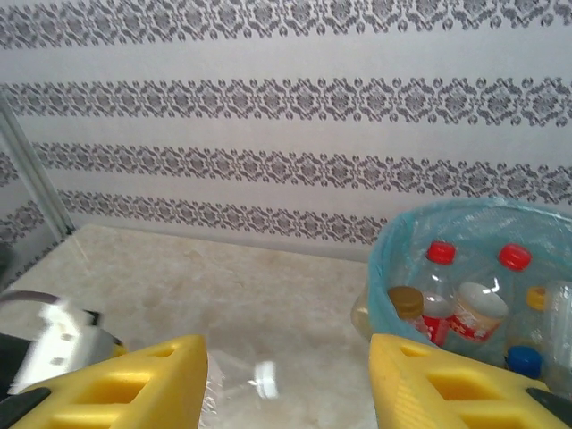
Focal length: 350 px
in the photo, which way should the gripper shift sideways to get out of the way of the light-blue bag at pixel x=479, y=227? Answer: left
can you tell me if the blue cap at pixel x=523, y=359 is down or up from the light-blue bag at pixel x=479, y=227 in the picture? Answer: down
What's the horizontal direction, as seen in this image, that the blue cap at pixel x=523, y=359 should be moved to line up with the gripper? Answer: left
